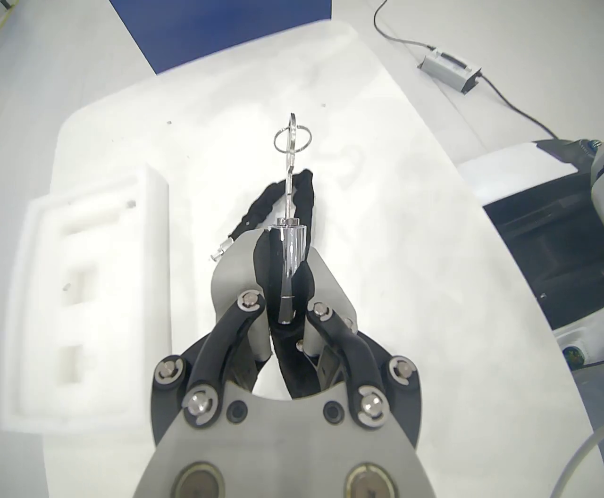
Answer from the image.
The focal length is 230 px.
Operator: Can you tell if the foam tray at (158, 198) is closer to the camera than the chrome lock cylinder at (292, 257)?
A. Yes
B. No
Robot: B. No
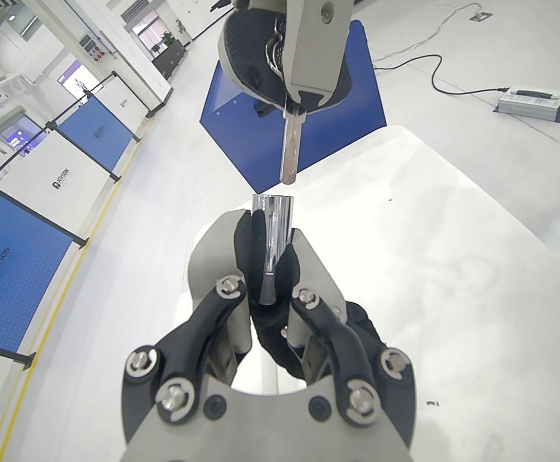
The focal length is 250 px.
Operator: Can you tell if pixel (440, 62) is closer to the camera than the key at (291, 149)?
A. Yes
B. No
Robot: B. No
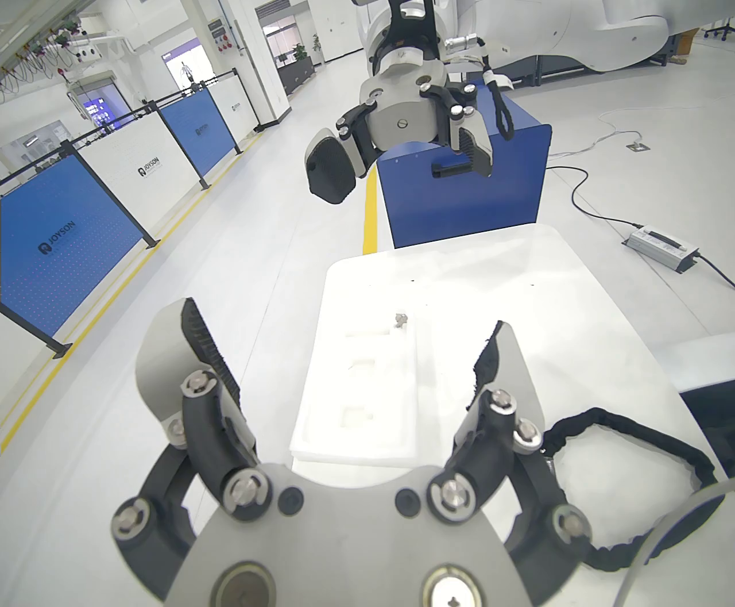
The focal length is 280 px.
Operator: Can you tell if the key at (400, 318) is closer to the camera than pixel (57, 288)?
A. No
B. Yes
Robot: B. Yes
